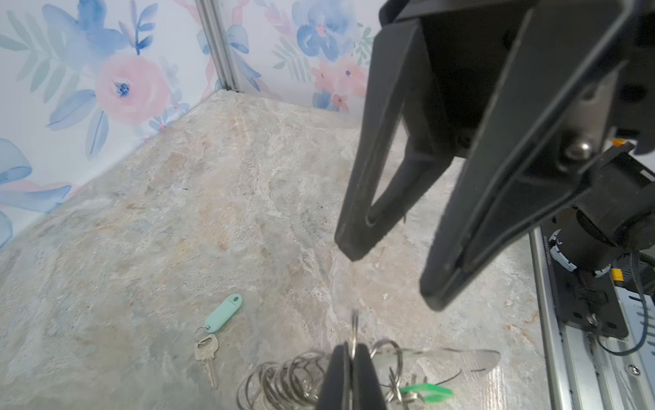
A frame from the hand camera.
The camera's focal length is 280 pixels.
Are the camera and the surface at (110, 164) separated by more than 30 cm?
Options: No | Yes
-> Yes
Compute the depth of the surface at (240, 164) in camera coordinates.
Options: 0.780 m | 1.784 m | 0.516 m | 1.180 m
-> 0.516 m
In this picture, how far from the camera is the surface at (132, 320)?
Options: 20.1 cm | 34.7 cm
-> 34.7 cm
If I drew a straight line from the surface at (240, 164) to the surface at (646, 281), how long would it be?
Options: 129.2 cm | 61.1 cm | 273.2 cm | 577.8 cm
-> 61.1 cm
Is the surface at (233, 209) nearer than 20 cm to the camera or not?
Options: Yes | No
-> No
